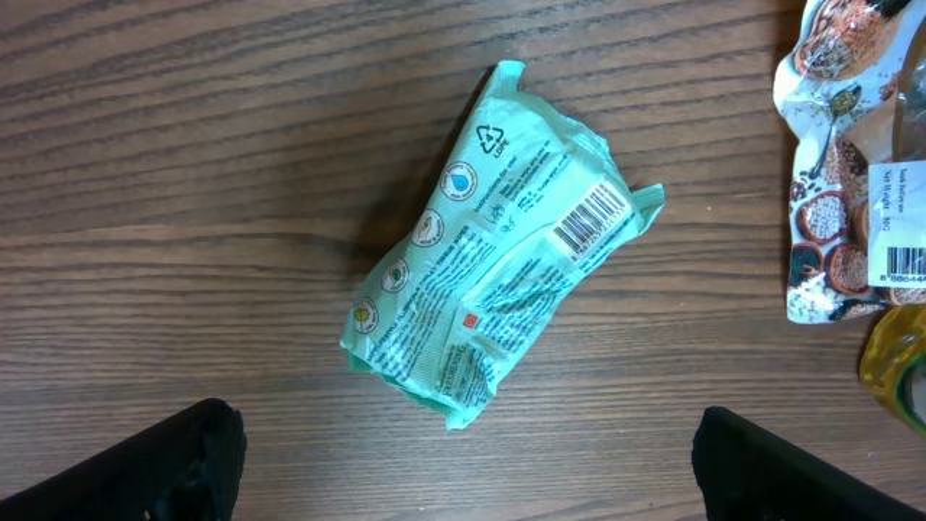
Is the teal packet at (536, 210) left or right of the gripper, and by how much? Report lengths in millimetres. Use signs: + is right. +25
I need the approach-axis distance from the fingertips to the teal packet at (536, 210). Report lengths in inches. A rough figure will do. 3
